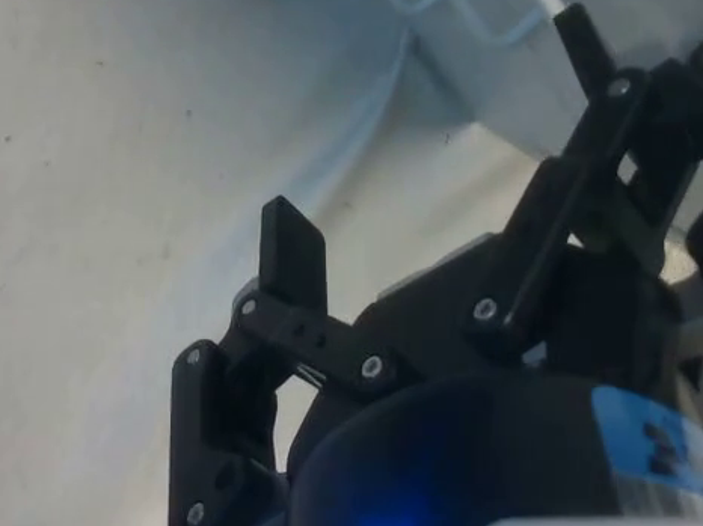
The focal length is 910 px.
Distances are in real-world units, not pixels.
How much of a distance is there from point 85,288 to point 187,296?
63mm

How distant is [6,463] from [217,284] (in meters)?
0.176

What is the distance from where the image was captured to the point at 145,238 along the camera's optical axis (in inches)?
21.59

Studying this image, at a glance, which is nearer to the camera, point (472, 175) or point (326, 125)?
point (326, 125)

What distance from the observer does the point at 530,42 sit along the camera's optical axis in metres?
0.368

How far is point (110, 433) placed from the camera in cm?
59.4

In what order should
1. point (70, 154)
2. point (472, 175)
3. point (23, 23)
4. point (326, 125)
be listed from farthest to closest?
point (472, 175) → point (326, 125) → point (70, 154) → point (23, 23)

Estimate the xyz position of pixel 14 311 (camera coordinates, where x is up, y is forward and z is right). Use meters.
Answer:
(-0.029, 0.538, -0.200)

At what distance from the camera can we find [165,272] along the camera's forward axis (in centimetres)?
56.1

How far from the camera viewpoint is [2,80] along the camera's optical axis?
0.483 m

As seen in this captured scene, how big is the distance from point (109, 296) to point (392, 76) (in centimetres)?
21.9

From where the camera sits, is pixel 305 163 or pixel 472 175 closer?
pixel 305 163

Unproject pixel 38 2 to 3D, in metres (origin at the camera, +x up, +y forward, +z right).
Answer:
(0.136, 0.473, -0.163)

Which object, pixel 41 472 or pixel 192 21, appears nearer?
pixel 192 21

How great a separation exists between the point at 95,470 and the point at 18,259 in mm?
161

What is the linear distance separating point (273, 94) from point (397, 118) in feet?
0.271

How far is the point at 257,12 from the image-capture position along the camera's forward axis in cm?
51.5

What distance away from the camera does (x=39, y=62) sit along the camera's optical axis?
486 millimetres

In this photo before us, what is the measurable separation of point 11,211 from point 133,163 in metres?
0.074

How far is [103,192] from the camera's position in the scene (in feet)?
1.730

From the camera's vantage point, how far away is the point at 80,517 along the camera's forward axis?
0.613 meters

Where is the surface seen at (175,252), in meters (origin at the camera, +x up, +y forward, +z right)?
(0.006, 0.559, -0.108)

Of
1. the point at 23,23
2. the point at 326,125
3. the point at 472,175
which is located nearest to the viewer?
the point at 23,23
